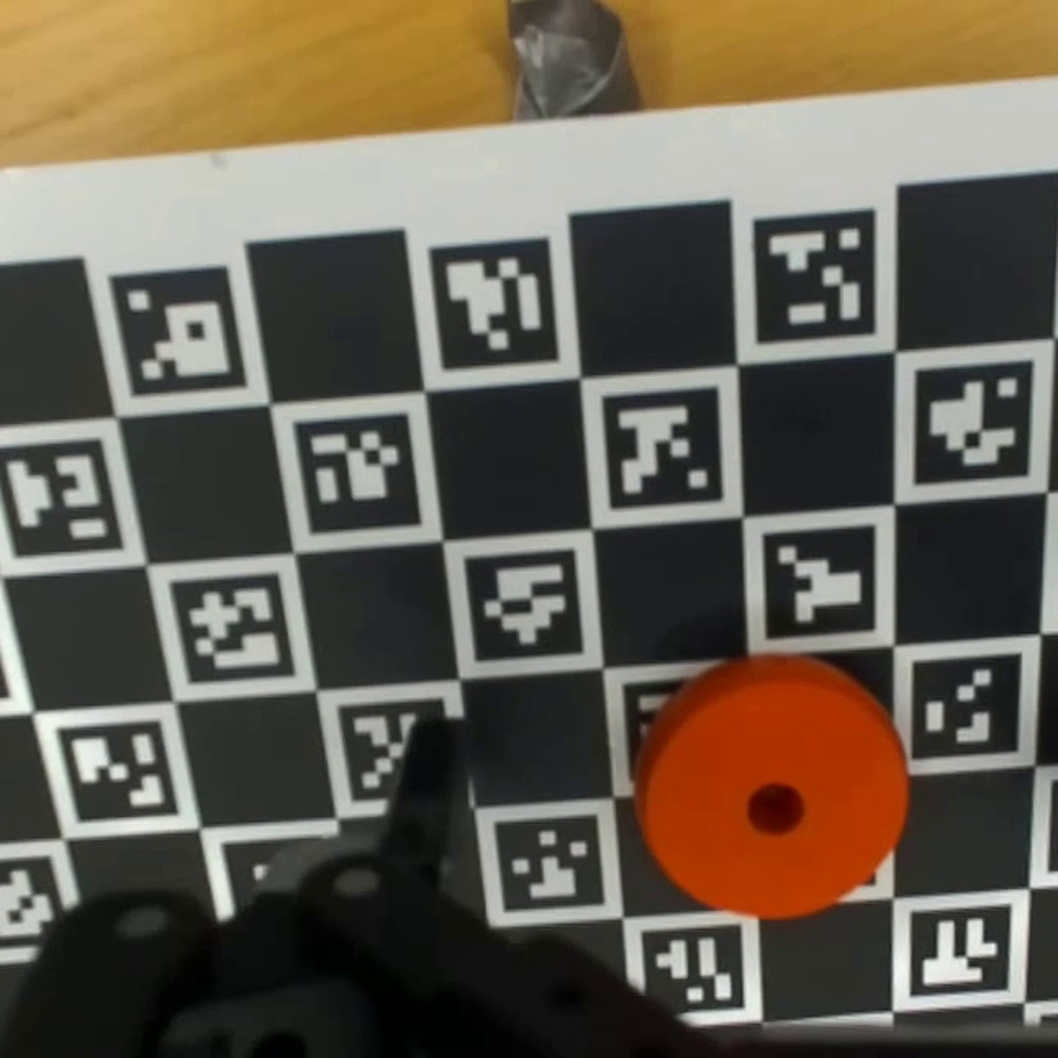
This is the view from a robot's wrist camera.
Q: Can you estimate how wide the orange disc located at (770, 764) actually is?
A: 3.6cm.
